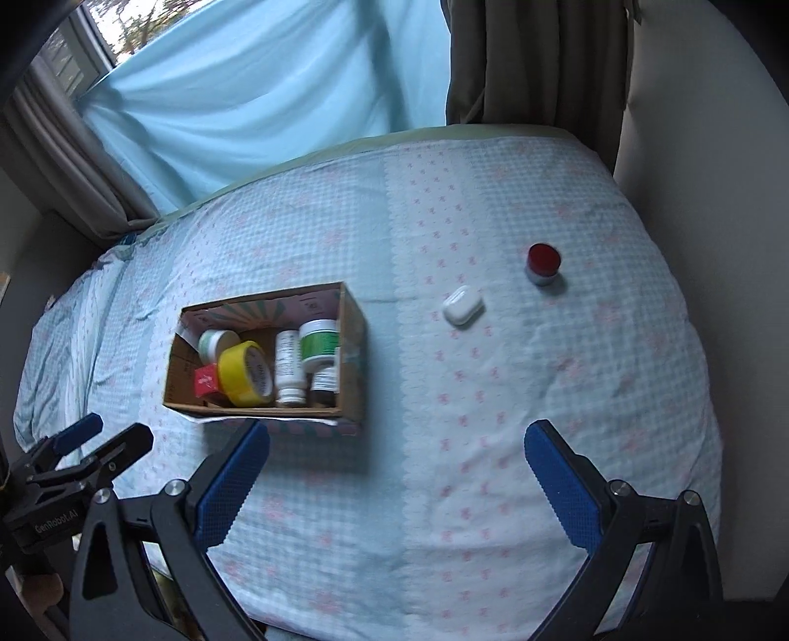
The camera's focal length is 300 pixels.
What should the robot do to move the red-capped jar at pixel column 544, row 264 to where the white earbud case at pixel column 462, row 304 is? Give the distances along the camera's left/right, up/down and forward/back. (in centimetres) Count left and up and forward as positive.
12.1, -6.0, 2.6
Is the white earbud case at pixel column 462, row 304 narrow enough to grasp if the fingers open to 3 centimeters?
No.
